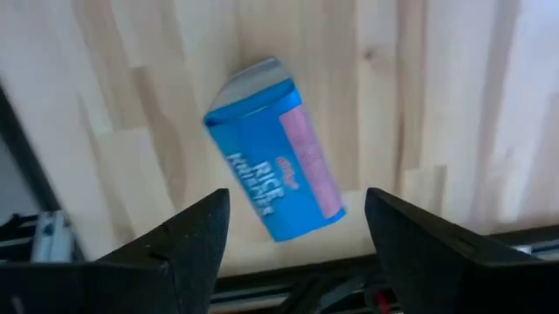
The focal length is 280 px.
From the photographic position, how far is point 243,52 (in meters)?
0.22

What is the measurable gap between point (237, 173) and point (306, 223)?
4.1 cm

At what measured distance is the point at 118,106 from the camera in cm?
23.0

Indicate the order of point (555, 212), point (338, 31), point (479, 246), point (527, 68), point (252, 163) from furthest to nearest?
point (555, 212) → point (527, 68) → point (338, 31) → point (252, 163) → point (479, 246)

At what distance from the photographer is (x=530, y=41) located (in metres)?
0.23

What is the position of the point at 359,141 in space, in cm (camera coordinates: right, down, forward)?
(7.4, -1.1, 25.7)

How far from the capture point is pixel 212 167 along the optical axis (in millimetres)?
258

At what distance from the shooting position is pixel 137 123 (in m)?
0.24

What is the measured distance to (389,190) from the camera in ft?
0.92

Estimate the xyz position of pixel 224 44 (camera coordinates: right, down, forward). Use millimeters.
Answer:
(-41, -84, 216)

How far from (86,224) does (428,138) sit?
0.34 m

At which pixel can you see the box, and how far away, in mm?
(275, 166), 119 mm

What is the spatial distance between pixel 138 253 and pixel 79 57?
217mm

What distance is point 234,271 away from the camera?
0.31 meters

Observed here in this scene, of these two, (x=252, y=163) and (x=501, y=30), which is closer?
(x=252, y=163)

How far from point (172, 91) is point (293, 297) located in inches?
9.09

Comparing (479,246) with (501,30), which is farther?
(501,30)

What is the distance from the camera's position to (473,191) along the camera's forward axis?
28.8cm
